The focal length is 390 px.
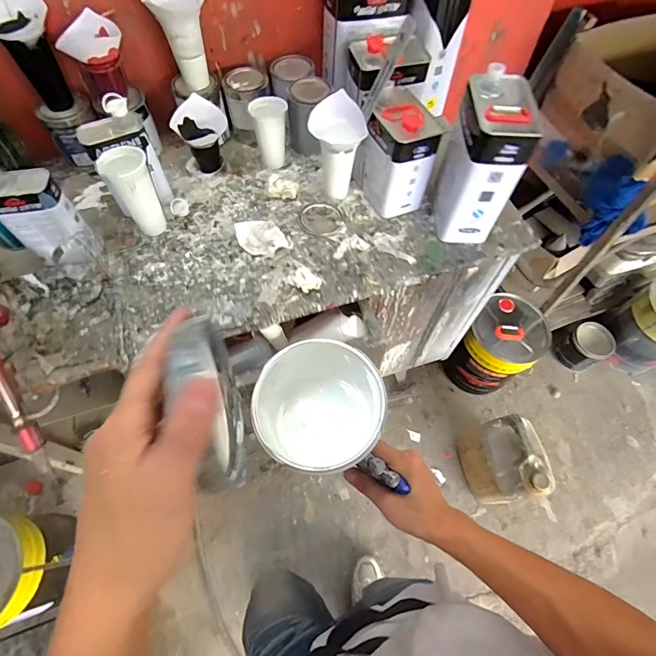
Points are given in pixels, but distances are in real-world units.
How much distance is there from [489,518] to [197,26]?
1555mm

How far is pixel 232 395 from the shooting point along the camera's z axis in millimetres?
291

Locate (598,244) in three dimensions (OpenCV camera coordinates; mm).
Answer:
(706, -218, 1013)

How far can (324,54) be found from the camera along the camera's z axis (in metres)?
0.910

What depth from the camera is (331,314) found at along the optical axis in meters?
0.839

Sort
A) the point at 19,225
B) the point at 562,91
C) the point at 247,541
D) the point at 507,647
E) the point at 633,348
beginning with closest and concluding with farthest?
the point at 507,647 < the point at 19,225 < the point at 562,91 < the point at 247,541 < the point at 633,348

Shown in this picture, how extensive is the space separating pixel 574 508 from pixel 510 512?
0.209 meters

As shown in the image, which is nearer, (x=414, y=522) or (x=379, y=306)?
(x=414, y=522)

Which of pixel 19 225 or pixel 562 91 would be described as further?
pixel 562 91

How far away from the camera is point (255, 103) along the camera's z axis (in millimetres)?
826

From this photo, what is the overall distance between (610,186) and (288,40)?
33.12 inches

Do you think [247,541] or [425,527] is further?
[247,541]

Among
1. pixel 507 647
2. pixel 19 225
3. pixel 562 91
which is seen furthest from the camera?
pixel 562 91

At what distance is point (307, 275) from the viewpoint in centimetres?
74.0

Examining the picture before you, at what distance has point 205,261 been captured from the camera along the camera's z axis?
30.76 inches

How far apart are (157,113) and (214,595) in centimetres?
136.0

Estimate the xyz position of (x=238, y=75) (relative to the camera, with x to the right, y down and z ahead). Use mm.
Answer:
(-194, -550, 848)

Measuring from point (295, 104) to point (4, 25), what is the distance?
534mm

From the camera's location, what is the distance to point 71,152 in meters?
0.849

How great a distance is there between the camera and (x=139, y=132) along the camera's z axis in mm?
722

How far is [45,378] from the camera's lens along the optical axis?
0.673m

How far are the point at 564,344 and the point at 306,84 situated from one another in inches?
50.33

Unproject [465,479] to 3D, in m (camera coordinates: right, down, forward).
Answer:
(0.472, 0.522, 1.340)
